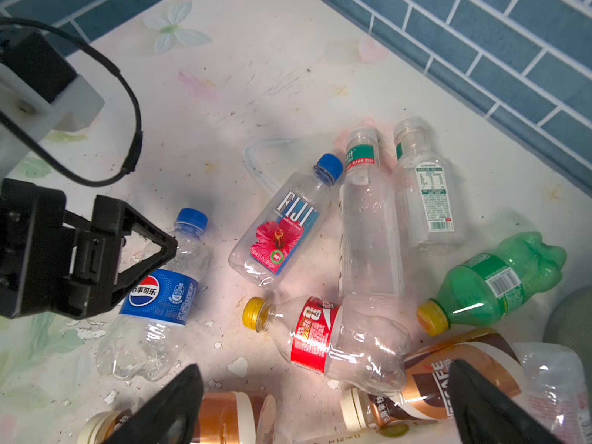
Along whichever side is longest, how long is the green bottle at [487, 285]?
I make the green bottle at [487, 285] about 6.4 inches.
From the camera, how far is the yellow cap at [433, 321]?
Roughly 9.8 inches.
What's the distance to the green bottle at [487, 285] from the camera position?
About 9.6 inches.
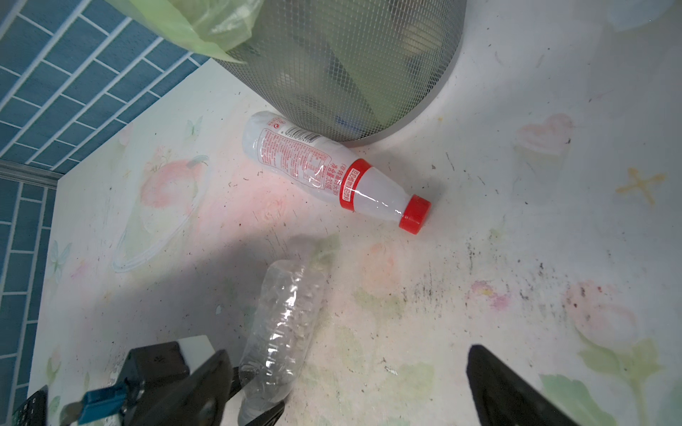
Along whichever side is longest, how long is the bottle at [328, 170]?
I make the bottle at [328, 170] about 7.8 inches.
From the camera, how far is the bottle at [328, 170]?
Roughly 8.5 inches.
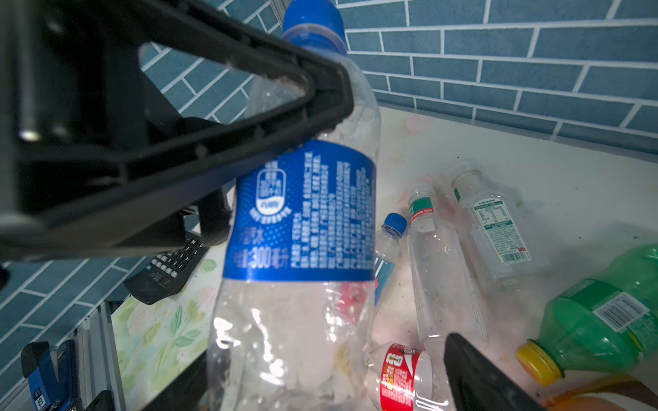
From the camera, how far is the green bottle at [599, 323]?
Roughly 7.4 inches.
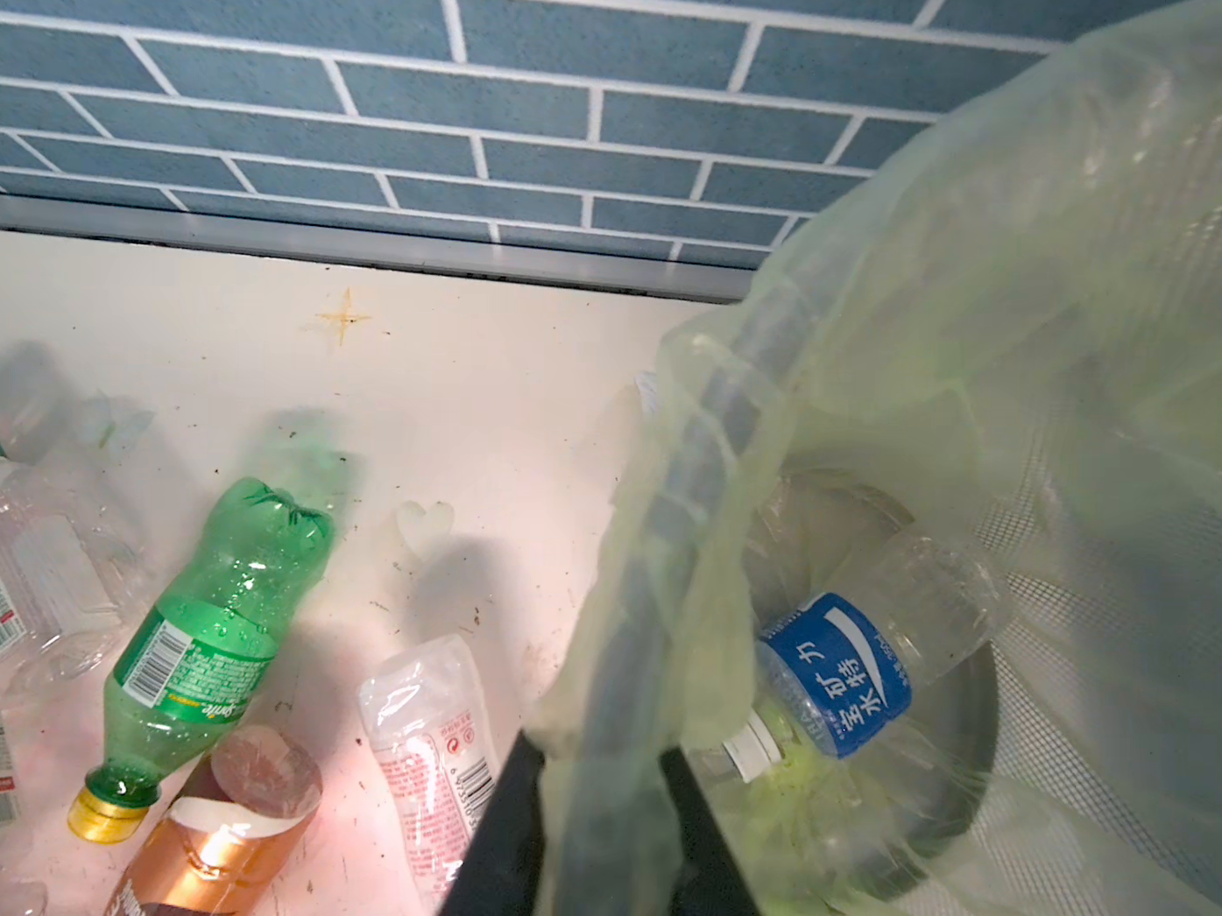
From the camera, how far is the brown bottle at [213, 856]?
Roughly 9.9 inches.
